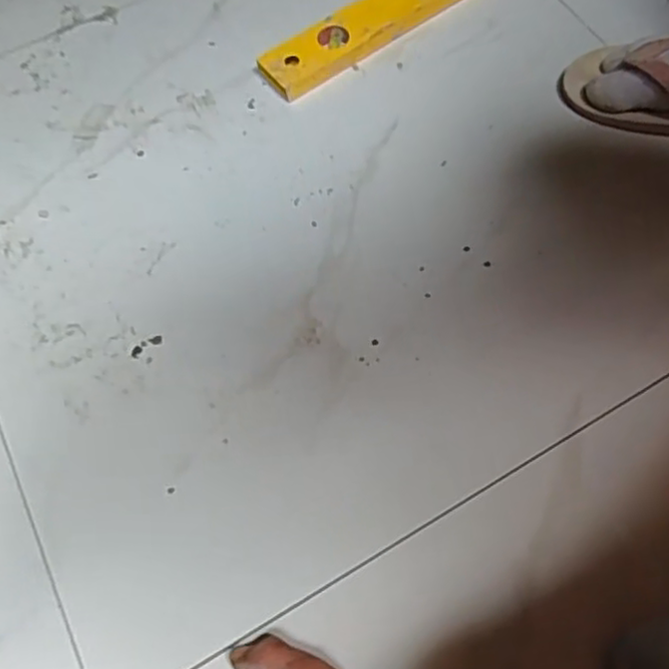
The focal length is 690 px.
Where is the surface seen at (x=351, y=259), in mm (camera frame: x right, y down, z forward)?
(18, -60, 563)

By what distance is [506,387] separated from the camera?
492 millimetres

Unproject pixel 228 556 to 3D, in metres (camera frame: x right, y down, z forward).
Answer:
(-0.065, 0.148, 0.475)

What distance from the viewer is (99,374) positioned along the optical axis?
56.2cm

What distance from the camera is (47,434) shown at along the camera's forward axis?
54.7 centimetres

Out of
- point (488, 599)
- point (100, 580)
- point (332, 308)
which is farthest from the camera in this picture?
point (332, 308)

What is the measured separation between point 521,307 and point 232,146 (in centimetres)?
30.3

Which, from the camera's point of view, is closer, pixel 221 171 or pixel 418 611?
pixel 418 611

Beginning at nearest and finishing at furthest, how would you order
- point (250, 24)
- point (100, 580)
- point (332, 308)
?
1. point (100, 580)
2. point (332, 308)
3. point (250, 24)

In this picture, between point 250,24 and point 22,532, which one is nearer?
point 22,532

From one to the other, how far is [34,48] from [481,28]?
0.442 m

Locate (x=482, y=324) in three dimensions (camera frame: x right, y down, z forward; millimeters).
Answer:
(116, -7, 519)

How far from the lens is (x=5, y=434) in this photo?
553mm

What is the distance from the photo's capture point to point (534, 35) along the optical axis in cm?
65.5

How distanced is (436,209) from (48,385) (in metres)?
0.330

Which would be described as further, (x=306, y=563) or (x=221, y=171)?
(x=221, y=171)

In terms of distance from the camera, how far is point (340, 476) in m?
0.482

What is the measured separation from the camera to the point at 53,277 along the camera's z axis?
1.999ft

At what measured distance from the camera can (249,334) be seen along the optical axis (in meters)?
0.550

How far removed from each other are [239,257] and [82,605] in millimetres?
276

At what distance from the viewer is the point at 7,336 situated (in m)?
0.591

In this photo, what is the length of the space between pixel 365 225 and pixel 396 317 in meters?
0.091

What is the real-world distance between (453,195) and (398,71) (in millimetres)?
158
